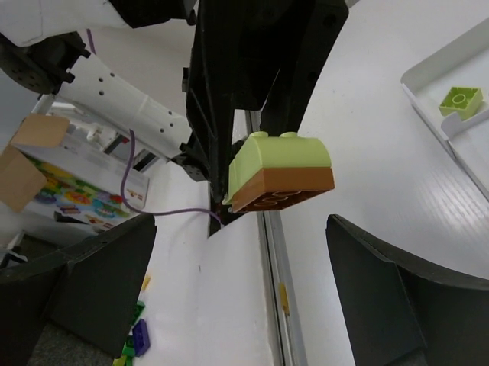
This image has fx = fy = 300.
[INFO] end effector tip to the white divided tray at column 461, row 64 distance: 41.3 cm
